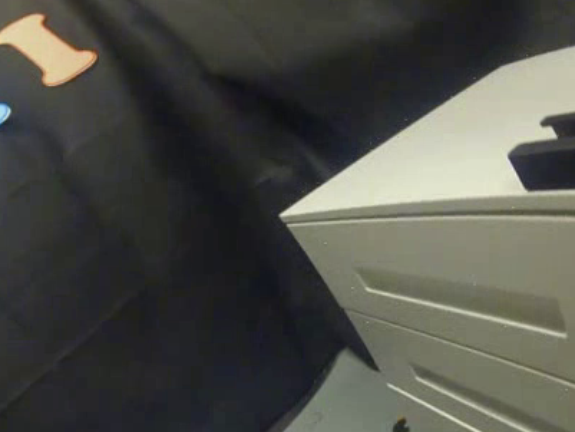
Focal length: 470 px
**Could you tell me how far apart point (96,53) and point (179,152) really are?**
About 0.403 m.

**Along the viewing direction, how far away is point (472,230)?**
Approximately 0.280 m.

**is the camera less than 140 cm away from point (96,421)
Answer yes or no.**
yes

